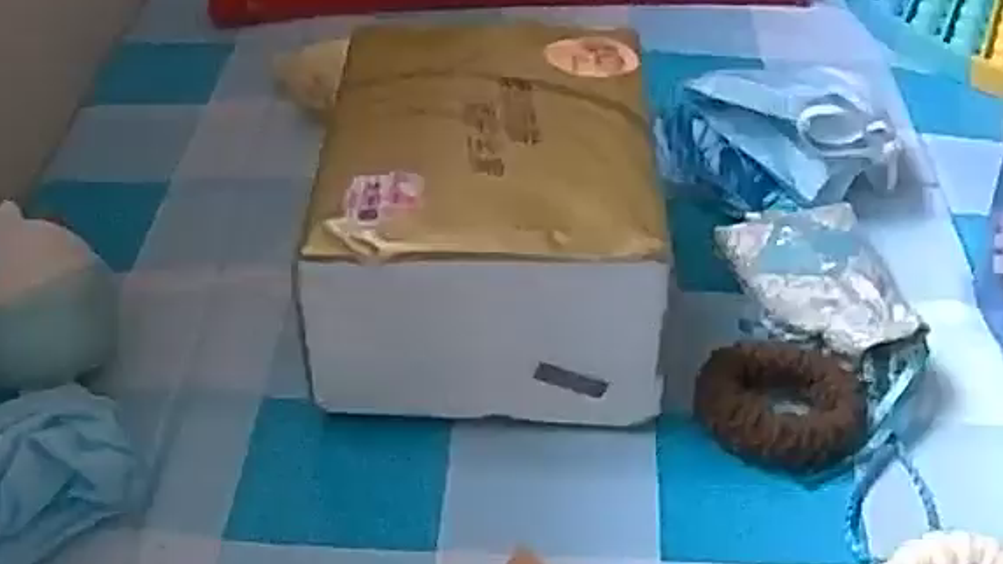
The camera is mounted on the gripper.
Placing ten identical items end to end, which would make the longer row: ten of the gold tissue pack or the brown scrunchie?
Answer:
the gold tissue pack
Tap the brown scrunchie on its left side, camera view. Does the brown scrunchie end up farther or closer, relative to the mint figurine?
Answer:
farther
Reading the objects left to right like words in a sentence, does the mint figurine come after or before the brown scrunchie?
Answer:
before
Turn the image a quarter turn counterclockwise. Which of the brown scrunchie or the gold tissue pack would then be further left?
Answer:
the gold tissue pack
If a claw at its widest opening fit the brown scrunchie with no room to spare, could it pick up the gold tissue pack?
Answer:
no
